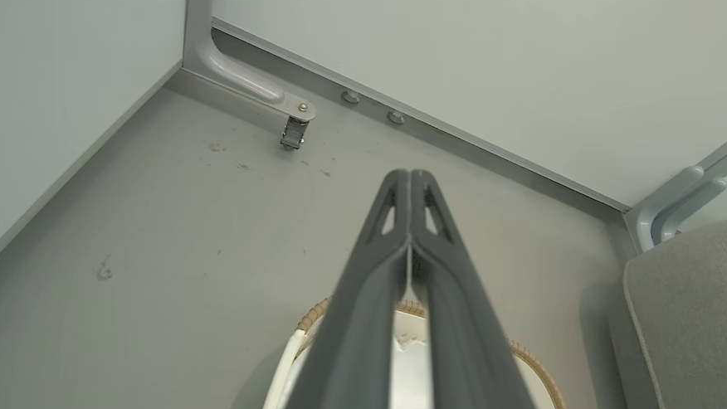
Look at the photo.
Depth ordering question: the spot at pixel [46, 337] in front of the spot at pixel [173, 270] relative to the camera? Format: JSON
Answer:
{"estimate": true}
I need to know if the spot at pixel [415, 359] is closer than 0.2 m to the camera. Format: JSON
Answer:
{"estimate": false}
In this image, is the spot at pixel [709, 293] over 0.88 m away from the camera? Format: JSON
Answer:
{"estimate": false}
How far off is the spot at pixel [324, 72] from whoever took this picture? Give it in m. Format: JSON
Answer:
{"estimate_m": 0.714}
